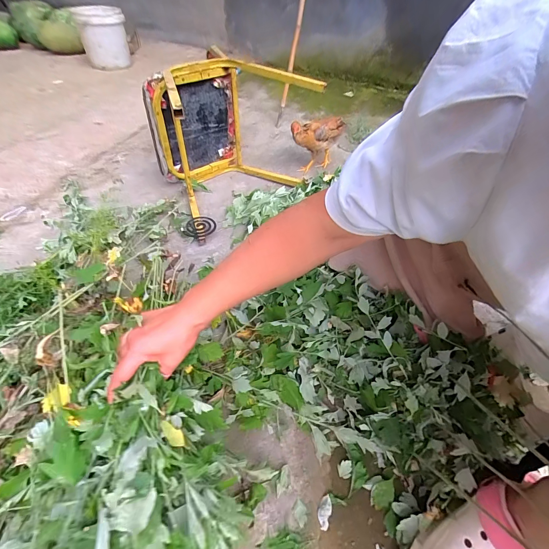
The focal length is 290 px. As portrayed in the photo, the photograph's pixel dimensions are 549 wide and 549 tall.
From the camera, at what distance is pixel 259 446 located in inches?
20.33

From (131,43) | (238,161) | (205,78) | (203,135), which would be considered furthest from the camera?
(131,43)

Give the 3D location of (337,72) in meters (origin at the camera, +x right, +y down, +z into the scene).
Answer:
(0.349, -1.128, 1.638)

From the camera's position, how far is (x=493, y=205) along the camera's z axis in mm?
207

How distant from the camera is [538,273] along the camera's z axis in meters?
0.191

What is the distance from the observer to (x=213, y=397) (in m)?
0.547

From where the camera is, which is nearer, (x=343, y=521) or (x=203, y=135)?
(x=343, y=521)

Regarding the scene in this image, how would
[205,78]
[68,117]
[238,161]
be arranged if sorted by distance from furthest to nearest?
[68,117], [238,161], [205,78]

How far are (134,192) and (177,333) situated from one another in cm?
79.0

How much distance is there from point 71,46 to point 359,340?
91.99 inches

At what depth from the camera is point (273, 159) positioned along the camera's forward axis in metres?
1.141

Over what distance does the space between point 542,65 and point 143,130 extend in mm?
1357

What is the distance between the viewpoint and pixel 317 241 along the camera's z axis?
0.343 meters

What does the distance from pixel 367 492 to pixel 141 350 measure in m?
0.421

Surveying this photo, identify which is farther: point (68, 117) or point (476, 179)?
point (68, 117)

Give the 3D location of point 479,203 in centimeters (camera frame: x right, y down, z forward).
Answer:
(15.2, -5.3, 21.8)

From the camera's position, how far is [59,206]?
90.8cm

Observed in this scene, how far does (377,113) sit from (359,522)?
163.5 cm

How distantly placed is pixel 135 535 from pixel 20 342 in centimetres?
41.3

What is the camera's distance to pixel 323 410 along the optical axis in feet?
1.748

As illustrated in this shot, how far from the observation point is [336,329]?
59.1cm

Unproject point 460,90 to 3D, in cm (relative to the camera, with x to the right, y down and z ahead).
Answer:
(11.4, -11.3, 18.0)

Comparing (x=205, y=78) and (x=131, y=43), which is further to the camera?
(x=131, y=43)
